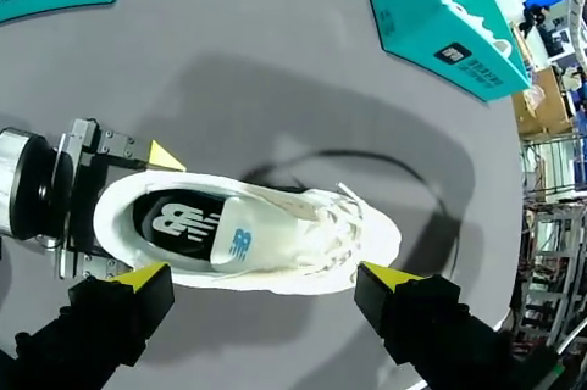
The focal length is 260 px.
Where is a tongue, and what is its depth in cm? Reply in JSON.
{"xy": [256, 235], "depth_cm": 17.8}
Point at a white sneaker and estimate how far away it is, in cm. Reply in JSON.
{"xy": [227, 234], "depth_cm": 17.8}
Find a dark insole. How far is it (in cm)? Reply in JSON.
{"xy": [178, 219], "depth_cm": 20.7}
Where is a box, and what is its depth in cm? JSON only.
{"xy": [422, 28], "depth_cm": 26.6}
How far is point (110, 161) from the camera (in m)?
0.23
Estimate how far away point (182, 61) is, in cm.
26.2
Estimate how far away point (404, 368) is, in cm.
30.6
